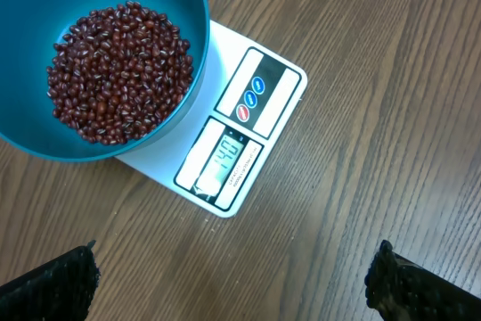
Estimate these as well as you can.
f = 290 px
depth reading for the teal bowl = 213 mm
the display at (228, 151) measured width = 20 mm
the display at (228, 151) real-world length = 54 mm
